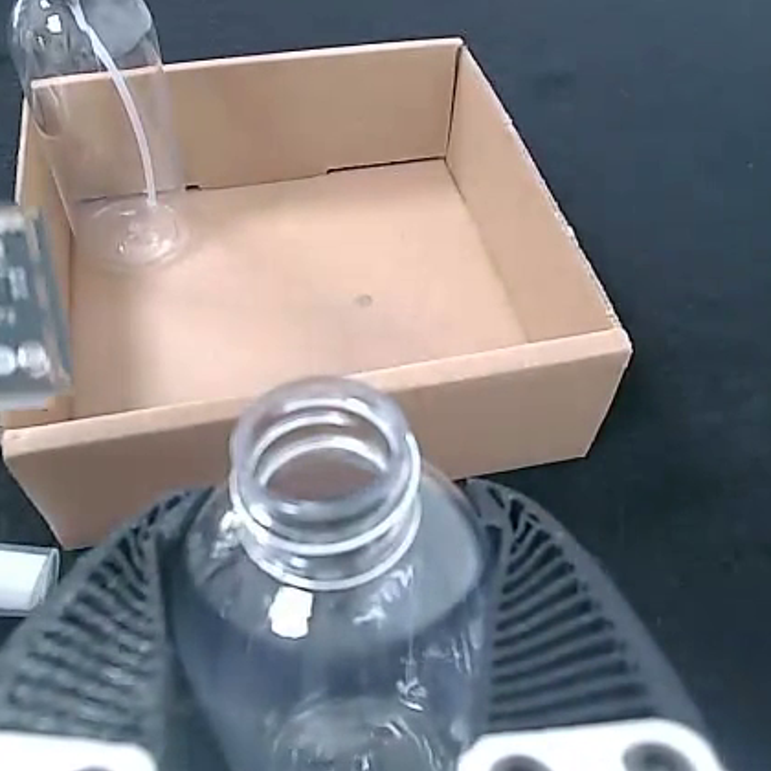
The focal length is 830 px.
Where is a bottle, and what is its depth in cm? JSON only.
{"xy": [79, 19], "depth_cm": 22.5}
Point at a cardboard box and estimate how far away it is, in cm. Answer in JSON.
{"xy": [384, 239], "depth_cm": 28.5}
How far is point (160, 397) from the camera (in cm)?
24.9
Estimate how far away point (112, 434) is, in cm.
18.3
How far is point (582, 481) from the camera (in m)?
0.234
